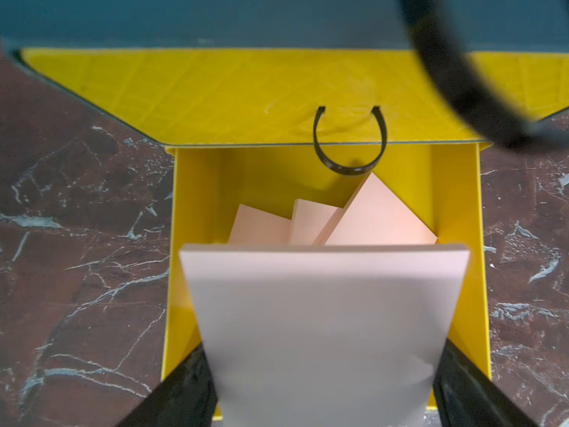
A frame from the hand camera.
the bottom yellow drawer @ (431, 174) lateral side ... Right.
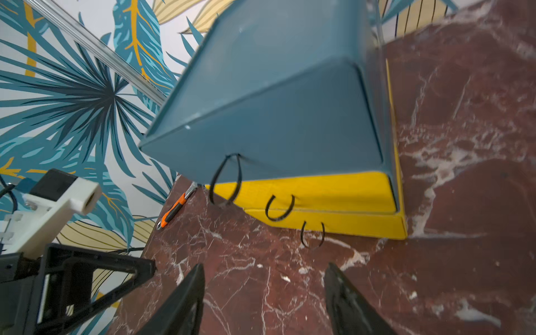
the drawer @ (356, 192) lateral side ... Right.
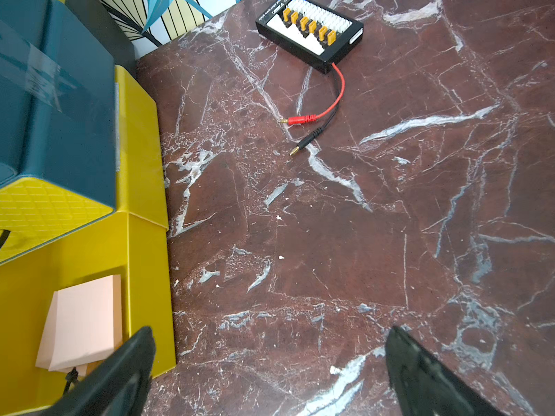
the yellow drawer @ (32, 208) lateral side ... Left.
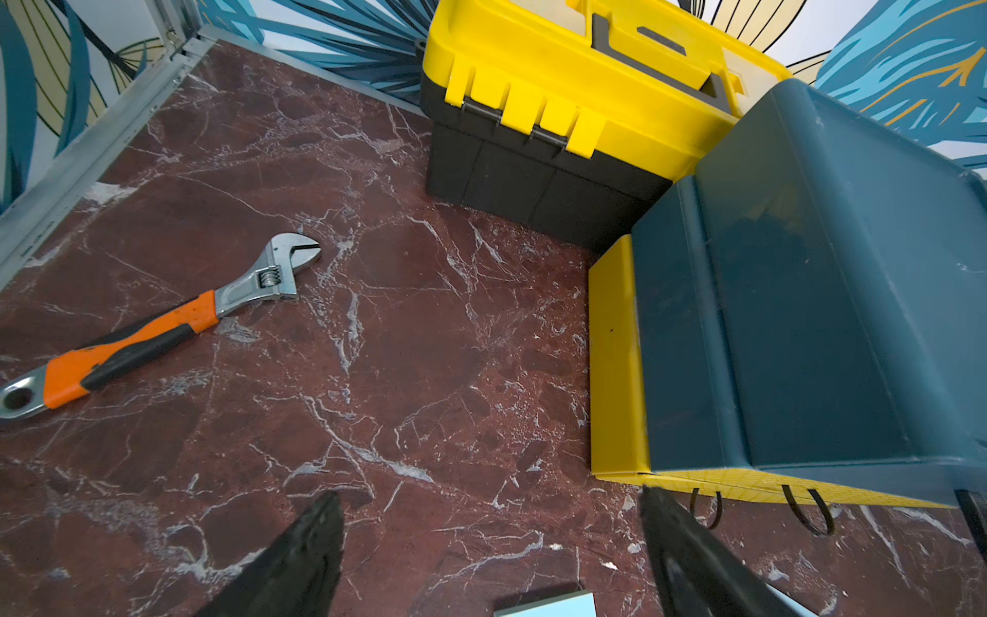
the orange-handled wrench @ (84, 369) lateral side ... Left.
